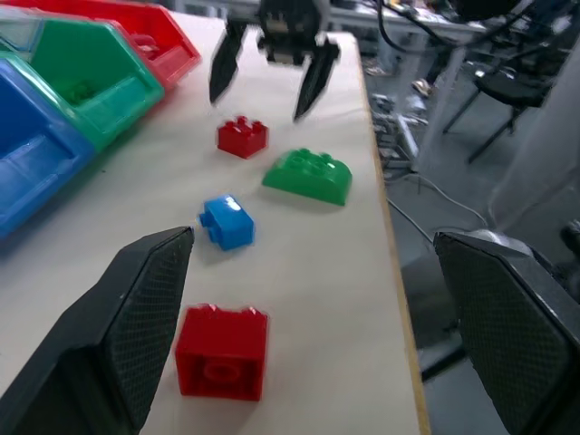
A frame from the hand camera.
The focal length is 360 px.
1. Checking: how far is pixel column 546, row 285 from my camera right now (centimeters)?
6.7 cm
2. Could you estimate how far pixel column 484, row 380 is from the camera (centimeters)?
7.8 cm
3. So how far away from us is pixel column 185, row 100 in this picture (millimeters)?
381 mm
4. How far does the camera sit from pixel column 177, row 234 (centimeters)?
9.3 cm
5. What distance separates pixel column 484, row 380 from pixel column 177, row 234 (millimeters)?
80 mm
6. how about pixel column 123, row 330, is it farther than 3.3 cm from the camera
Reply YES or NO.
YES
